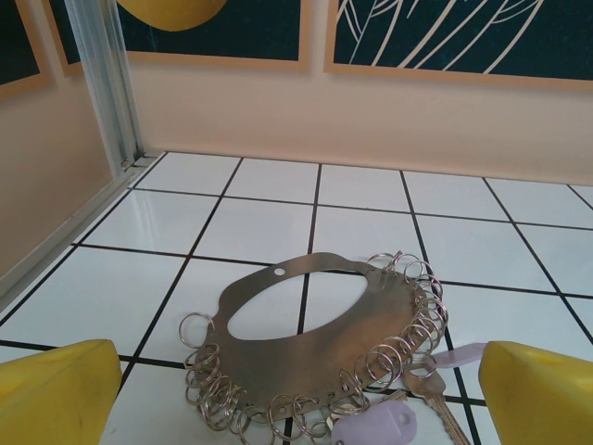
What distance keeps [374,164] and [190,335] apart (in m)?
0.35

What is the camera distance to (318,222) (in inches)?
13.99

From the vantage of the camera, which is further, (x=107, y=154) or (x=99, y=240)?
(x=107, y=154)

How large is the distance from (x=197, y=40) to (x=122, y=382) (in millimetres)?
386

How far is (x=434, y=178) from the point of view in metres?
0.44

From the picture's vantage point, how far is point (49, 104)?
0.38 metres

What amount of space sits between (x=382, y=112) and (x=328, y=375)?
341mm

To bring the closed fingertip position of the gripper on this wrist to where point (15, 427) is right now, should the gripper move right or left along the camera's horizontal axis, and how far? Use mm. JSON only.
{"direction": "left", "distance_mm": 49}

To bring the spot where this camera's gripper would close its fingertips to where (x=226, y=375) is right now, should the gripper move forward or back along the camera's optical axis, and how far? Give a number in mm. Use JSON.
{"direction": "forward", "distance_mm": 125}

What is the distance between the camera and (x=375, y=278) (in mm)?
292

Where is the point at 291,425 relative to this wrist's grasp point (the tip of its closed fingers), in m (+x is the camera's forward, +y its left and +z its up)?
(0.102, 0.003, -0.074)

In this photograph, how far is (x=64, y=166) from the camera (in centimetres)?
39.9

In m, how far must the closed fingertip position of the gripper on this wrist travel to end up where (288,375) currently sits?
0.14

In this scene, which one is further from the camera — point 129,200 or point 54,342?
point 129,200

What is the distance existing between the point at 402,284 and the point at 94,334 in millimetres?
224

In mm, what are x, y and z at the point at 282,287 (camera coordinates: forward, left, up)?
(282, 10, -49)

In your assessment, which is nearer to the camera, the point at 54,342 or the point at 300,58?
the point at 54,342

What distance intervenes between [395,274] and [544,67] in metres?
0.32

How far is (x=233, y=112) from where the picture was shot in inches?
18.84

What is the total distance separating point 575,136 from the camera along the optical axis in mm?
445

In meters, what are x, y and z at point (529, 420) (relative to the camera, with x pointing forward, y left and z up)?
(0.076, -0.049, -0.041)

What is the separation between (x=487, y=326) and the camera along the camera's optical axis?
0.26 metres

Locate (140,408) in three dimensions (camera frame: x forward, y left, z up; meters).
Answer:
(0.200, 0.085, -0.101)

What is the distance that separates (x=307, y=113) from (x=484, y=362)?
1.364 ft

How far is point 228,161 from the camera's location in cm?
46.1

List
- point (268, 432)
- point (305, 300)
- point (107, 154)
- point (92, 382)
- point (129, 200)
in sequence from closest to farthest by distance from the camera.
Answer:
point (92, 382), point (268, 432), point (305, 300), point (129, 200), point (107, 154)

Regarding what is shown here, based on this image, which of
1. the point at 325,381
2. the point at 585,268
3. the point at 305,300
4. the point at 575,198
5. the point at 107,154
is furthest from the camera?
the point at 107,154
